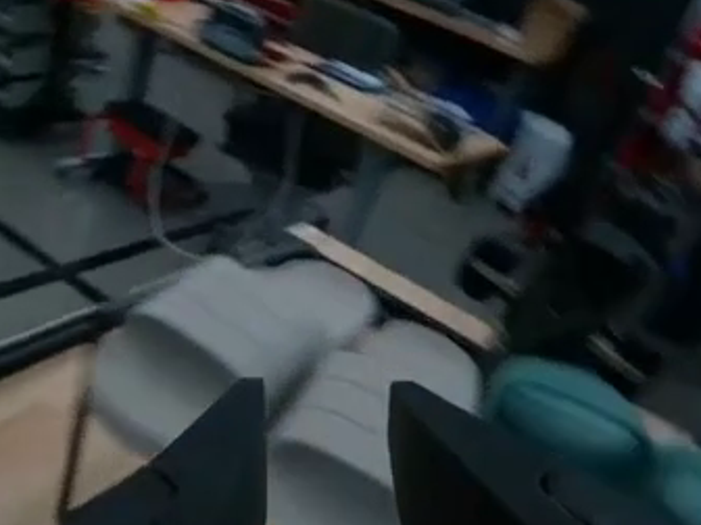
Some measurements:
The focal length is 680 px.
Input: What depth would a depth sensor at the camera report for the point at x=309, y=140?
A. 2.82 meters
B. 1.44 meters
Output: A. 2.82 meters
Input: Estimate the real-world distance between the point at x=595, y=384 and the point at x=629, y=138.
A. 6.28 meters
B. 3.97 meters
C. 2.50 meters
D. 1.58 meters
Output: B. 3.97 meters
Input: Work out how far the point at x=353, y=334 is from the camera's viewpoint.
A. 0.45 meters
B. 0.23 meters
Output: A. 0.45 meters
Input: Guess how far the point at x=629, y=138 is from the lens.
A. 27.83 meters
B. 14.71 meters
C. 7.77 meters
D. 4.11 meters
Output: D. 4.11 meters
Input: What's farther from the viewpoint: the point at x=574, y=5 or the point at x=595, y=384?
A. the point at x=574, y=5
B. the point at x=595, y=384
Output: A. the point at x=574, y=5
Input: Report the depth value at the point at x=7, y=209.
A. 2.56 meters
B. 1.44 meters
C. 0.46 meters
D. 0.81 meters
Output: A. 2.56 meters
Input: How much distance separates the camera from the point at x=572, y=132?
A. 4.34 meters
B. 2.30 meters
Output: A. 4.34 meters
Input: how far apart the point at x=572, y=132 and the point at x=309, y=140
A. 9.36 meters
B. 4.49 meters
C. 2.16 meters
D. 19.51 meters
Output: C. 2.16 meters
